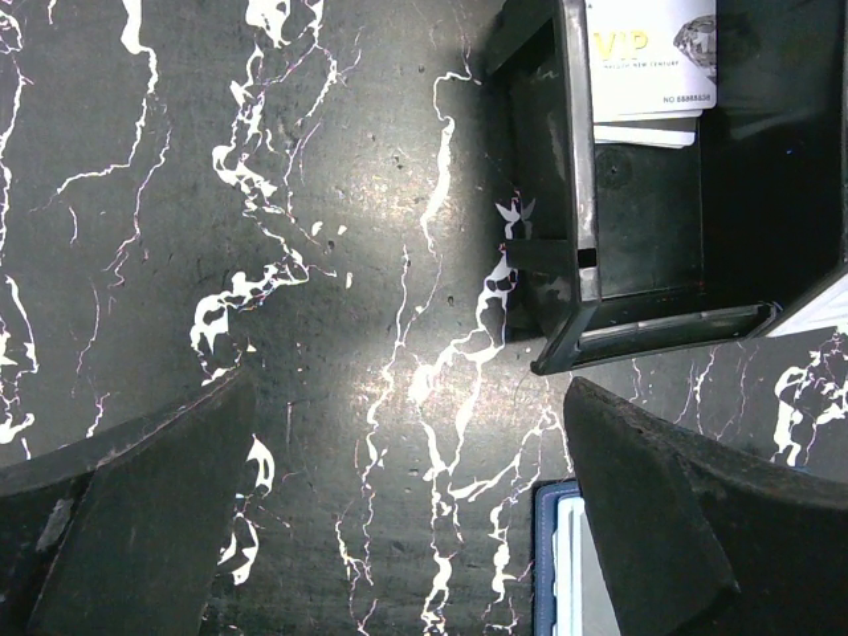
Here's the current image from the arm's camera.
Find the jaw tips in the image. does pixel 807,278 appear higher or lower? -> higher
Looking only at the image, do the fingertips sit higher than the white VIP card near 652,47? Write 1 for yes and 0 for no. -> 0
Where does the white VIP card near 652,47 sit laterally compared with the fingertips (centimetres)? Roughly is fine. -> right 11 cm
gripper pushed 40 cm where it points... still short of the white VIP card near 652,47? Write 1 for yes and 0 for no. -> 0
